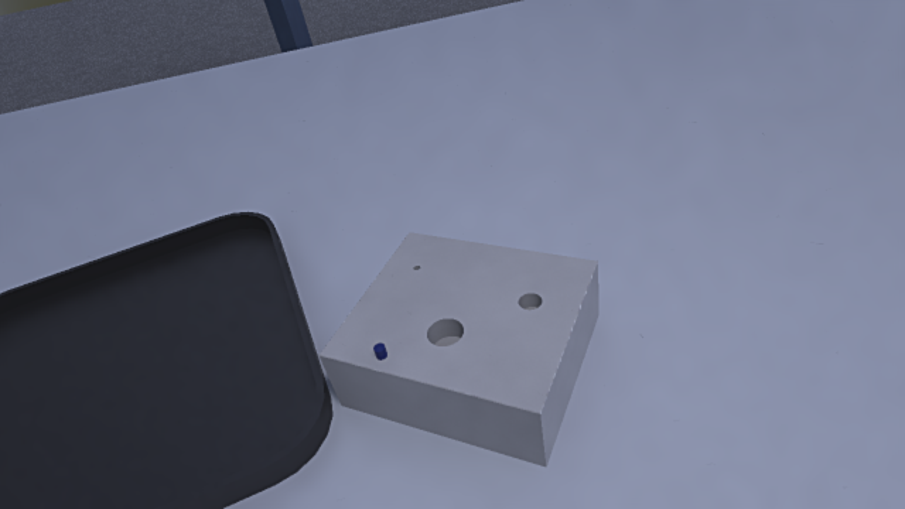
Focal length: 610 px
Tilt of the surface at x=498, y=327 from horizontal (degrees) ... 0°
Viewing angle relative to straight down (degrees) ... 51°
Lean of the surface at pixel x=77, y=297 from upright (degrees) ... 90°
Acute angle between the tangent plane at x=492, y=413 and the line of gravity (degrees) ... 0°
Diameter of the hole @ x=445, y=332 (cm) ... 2 cm
